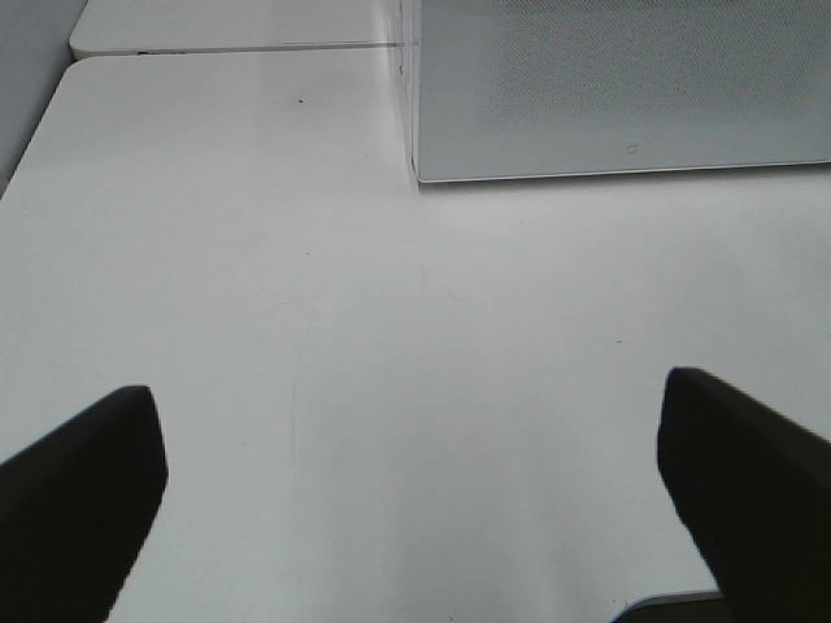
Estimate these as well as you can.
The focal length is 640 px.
Distance from the claw tips to the microwave at pixel (521,87) is estimated at 15.6 inches.
